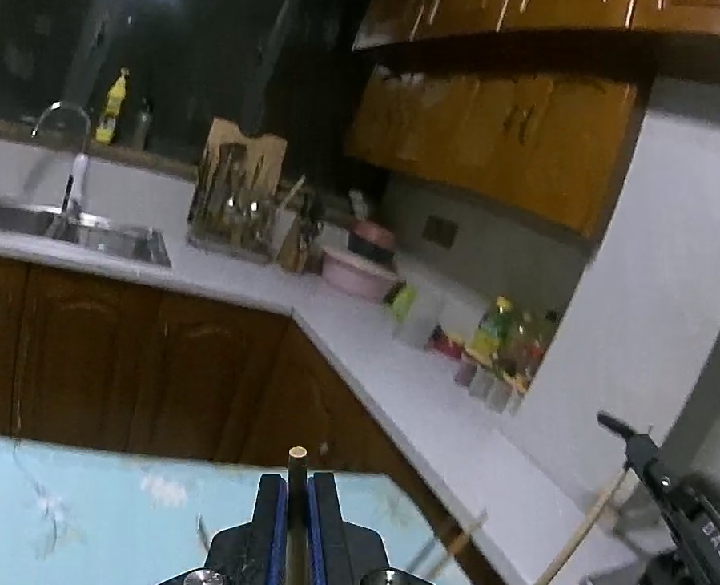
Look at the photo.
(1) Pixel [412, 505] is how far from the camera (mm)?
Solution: approximately 727 millimeters
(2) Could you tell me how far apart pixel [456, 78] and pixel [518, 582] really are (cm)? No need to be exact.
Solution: approximately 136 centimeters
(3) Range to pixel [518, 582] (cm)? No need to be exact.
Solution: approximately 56 centimeters
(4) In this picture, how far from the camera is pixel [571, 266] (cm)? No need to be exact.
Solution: approximately 130 centimeters
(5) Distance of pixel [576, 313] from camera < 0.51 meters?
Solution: no
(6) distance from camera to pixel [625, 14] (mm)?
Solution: approximately 791 millimeters
